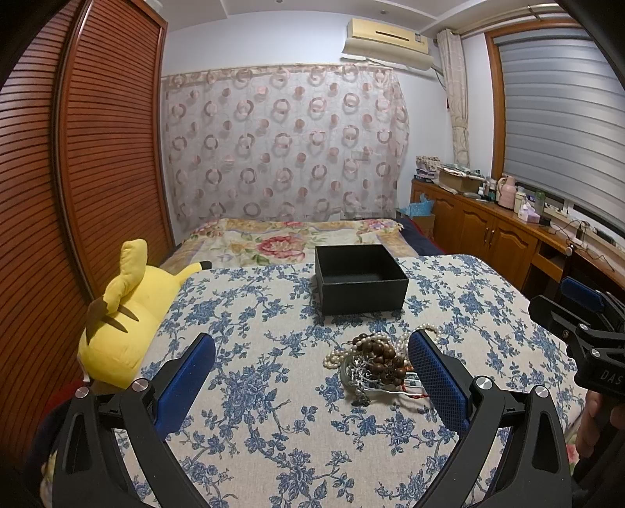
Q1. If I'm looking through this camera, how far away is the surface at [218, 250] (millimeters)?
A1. 1148 mm

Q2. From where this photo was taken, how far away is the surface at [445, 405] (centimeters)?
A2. 6.6 cm

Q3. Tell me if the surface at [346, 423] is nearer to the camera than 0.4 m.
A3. yes

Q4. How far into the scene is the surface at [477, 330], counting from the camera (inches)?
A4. 11.7 in

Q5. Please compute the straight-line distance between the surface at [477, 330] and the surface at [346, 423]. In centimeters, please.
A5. 24.9 cm

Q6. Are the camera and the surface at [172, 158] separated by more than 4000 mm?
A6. no

